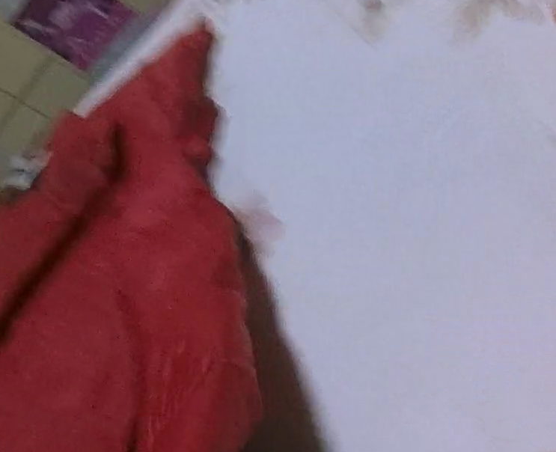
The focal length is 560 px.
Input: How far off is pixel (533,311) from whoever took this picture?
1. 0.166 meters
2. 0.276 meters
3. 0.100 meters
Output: 1
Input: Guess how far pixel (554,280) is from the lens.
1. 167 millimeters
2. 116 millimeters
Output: 1
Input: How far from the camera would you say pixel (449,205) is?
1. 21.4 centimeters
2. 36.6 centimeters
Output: 1
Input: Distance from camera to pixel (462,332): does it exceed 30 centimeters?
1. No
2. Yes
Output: 1
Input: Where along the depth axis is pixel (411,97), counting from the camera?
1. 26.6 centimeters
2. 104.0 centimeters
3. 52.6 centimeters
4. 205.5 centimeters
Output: 1
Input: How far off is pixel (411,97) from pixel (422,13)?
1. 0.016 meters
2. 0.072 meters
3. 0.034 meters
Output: 2
